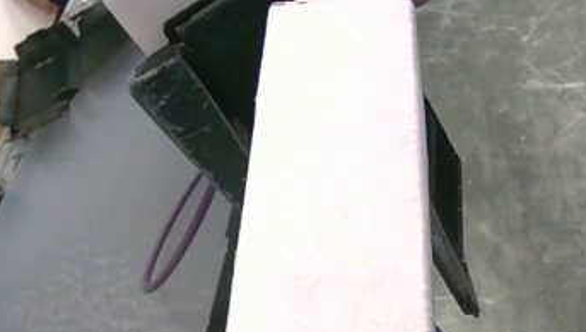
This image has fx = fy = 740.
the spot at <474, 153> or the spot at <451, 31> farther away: spot at <451, 31>
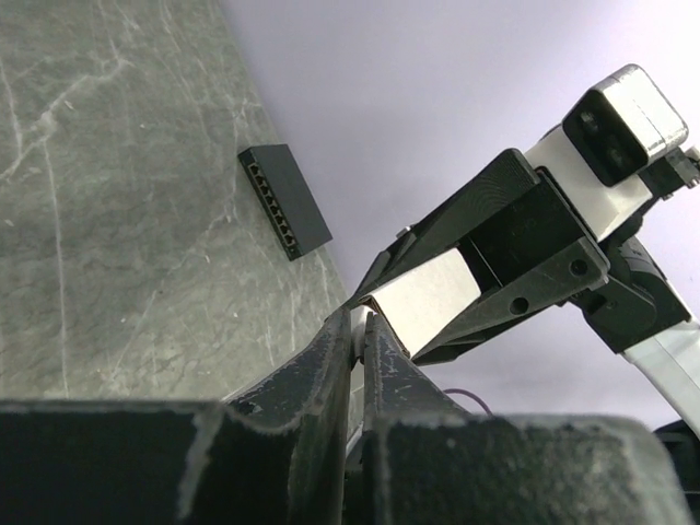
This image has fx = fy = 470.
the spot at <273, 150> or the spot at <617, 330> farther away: spot at <273, 150>
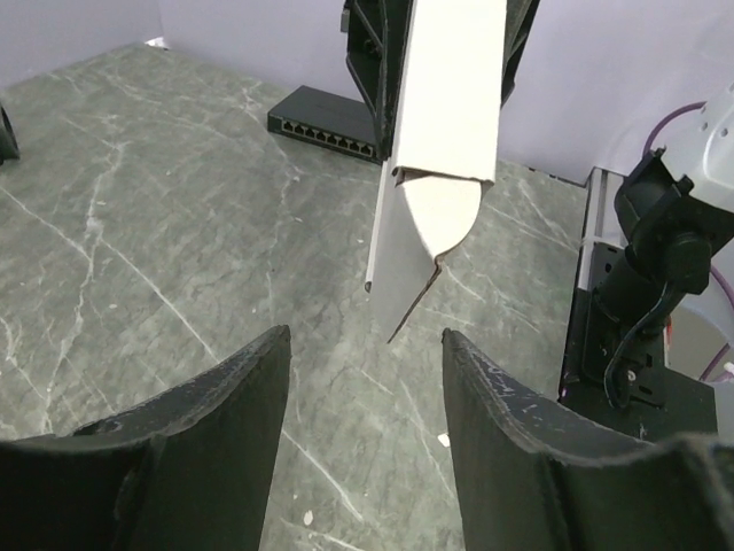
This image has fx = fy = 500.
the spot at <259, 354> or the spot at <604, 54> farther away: spot at <604, 54>
